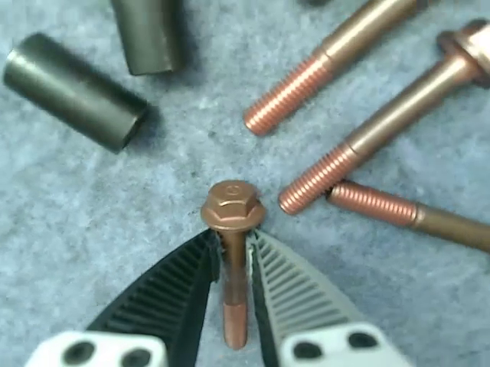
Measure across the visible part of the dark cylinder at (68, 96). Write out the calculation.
Physical size ≈ 1.7 cm
Opposite edges: (56, 116), (89, 66)
Size in the image = √((89 − 56)² + (116 − 66)²) = 60 px
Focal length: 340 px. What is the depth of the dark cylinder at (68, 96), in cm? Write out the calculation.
Depth = focal length × physical size / size in the image = 340 × 1.7 / 60 = 9.6 cm
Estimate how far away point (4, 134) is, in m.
0.113
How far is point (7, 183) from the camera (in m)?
0.121
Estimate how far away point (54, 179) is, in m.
0.119
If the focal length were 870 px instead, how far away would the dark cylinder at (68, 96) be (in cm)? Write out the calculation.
Depth = focal length × physical size / size in the image = 870 × 1.7 / 60 = 24.6 cm
